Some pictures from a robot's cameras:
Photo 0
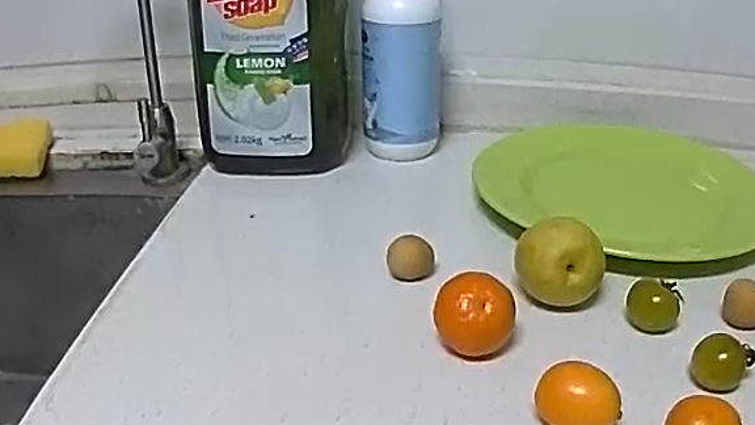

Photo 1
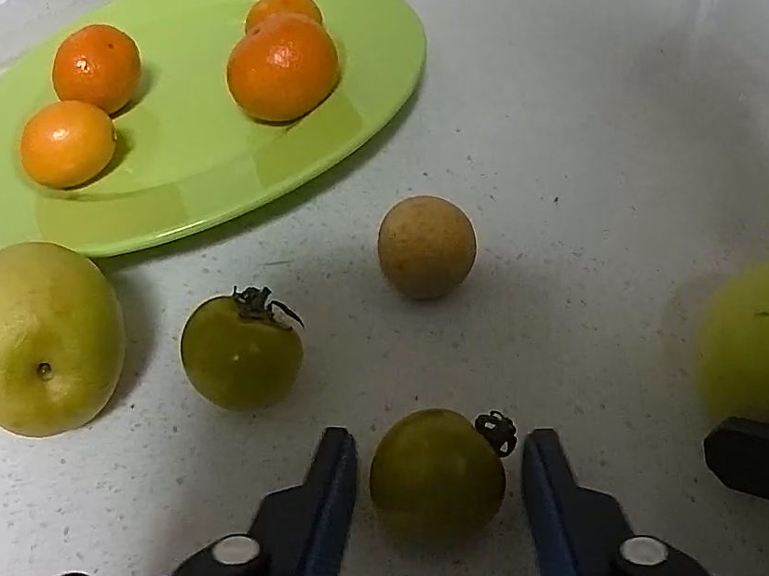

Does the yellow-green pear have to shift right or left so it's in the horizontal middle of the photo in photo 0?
left

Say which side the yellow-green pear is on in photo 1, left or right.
left

